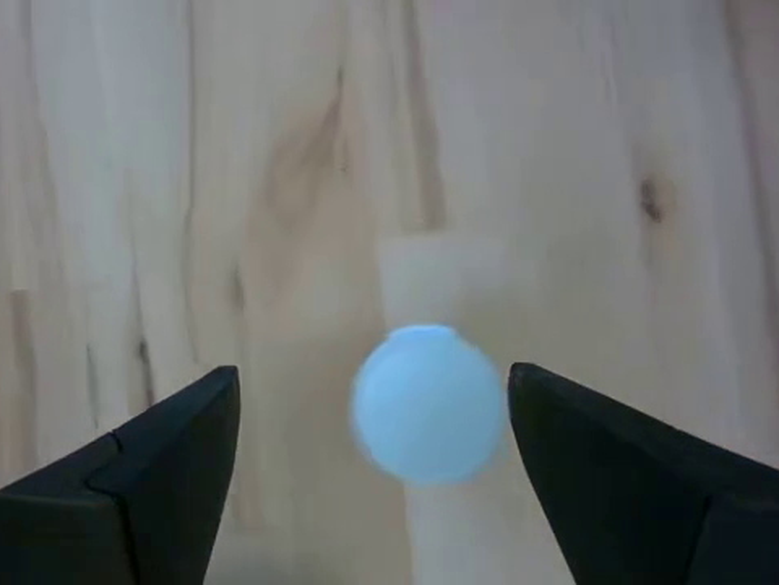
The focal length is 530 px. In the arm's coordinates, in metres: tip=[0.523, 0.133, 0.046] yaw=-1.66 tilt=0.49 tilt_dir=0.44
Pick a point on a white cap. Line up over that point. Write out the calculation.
White cap: at (430, 403)
Where the gripper would land: (373, 389)
Error right in the image ≈ 0.013 m
Error up in the image ≈ -0.001 m
Image right, in the arm's axes = (cos(yaw), sin(yaw)) = (cos(-1.66), sin(-1.66)) = (-0.089, -0.996)
Image up, in the arm's axes = (-sin(yaw), cos(yaw)) = (0.996, -0.089)
Move = error right × image right + error up × image up = 0.013 × (-0.089, -0.996) + (-0.001) × (0.996, -0.089) = (-0.002, -0.013) m
Target = tip + move = (0.523, 0.133) + (-0.002, -0.013) = (0.521, 0.120) m
Length of the move = √((-0.002)² + (-0.013)²) = 0.013 m
Lined up to begin with (within 0.02 m)? 0.013 < 0.02, so yes
